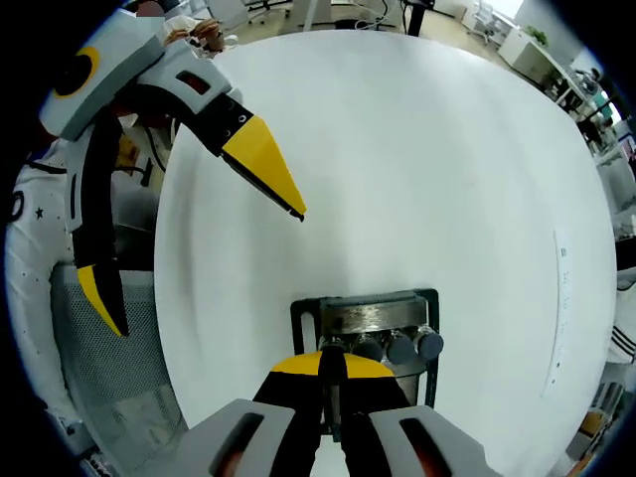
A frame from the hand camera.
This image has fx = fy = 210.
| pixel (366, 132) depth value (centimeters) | 21 |
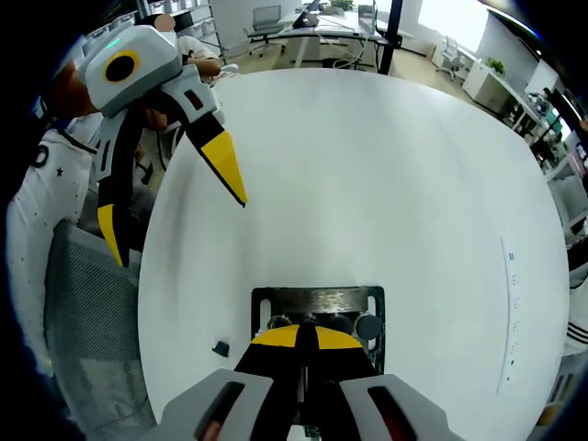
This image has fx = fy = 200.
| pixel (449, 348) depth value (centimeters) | 16 |
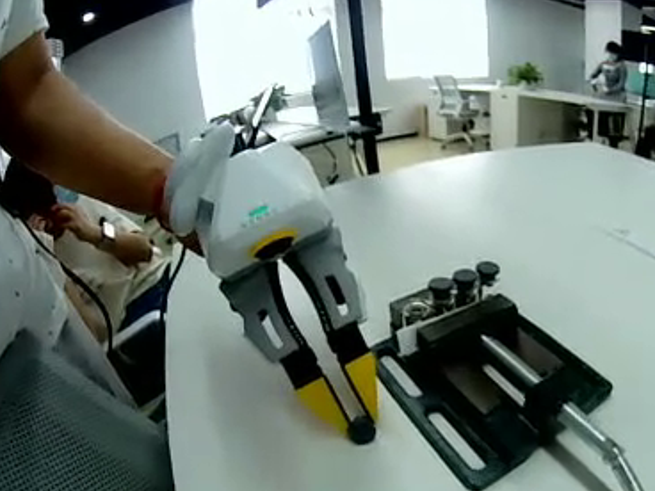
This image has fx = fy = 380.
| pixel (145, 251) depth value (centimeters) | 99 |
